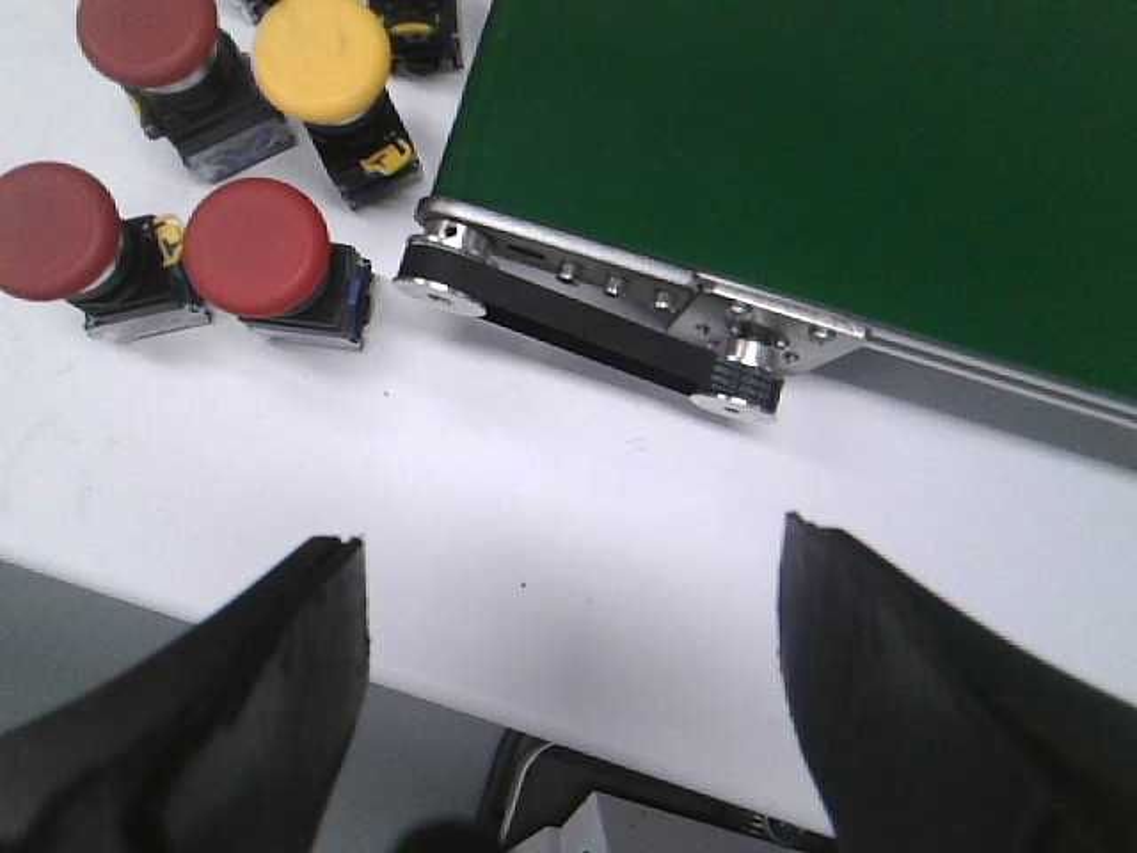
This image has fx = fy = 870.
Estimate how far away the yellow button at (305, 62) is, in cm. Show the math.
Real span ≈ 3.7 cm
Edge pixels: (253, 62), (389, 62)
Span in pixels = 389 - 253 = 136 px
Distance = focal length · real span / span in pixels = 870 · 3.7 / 136 = 23.7 cm
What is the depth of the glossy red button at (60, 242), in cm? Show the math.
Real span ≈ 3.7 cm
Edge pixels: (60, 164), (60, 297)
Span in pixels = 297 - 164 = 133 px
Distance = focal length · real span / span in pixels = 870 · 3.7 / 133 = 24.2 cm
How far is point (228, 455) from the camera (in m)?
0.301
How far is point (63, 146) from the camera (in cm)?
31.3
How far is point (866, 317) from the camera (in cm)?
24.3
